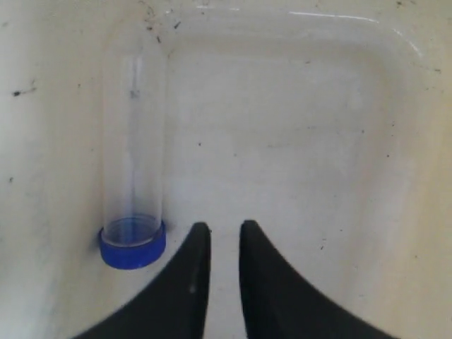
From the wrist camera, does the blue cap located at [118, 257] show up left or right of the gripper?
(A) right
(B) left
B
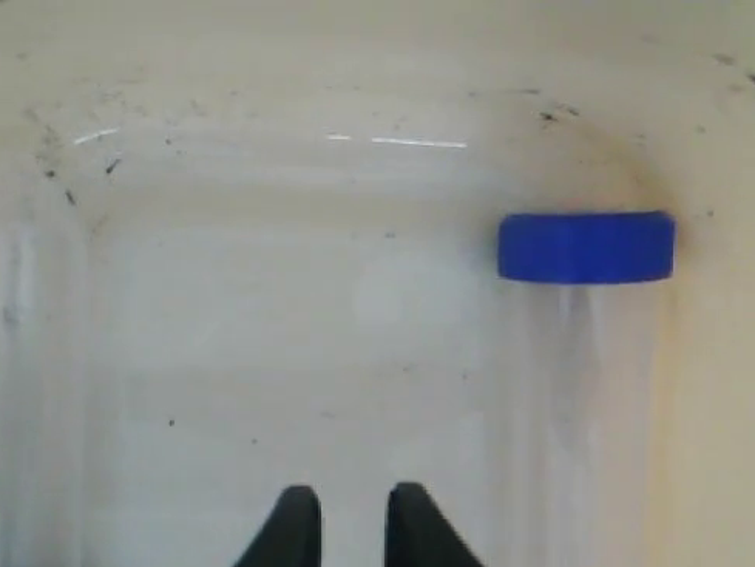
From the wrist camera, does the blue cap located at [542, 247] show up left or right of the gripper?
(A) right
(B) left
A
